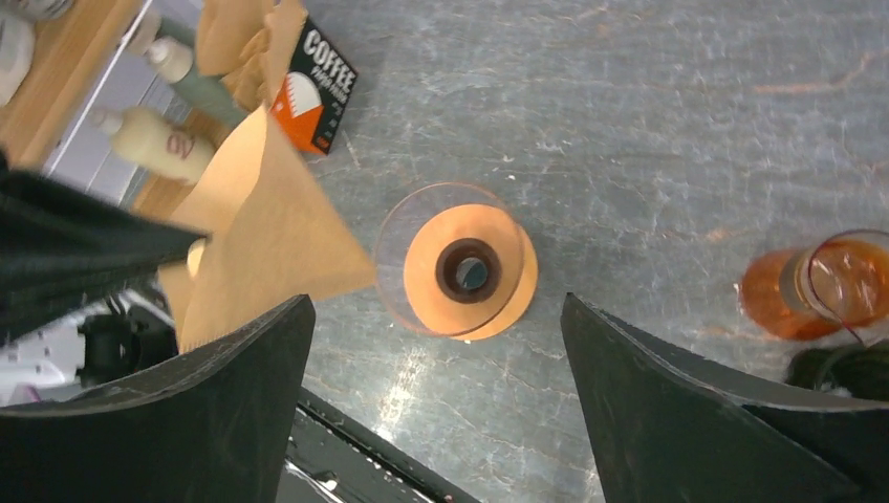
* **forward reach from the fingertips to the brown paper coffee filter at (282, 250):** 45 mm.
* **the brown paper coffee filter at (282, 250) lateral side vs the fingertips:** Left.
